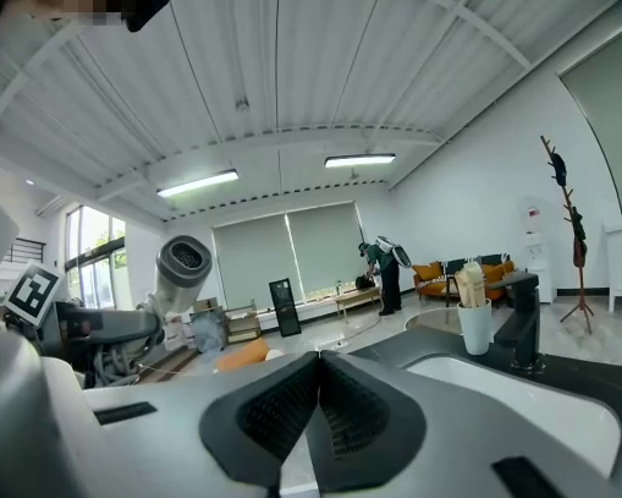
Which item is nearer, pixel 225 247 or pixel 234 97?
pixel 234 97

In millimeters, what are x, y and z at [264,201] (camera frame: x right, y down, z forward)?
(-1064, -1092, 4122)

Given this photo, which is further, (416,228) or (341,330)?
(416,228)

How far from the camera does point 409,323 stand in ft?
4.44

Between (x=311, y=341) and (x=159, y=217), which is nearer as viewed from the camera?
(x=311, y=341)

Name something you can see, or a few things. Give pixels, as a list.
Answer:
- dryer (181, 266)

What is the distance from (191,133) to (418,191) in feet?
13.68

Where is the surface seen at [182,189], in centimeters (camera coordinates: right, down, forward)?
(-177.7, -84.3, 224.3)

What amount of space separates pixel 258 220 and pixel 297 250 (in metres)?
1.13

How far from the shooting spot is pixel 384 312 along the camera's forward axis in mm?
3043

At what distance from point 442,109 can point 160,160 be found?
4059 mm

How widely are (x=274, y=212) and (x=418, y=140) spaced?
10.443ft

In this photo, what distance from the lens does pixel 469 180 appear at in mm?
2355

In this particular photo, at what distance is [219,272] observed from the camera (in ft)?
12.87

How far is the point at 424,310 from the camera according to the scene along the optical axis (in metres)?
2.64

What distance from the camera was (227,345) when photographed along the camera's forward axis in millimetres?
3245

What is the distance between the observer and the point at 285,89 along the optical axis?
1601 millimetres

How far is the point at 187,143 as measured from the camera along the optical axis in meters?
1.93
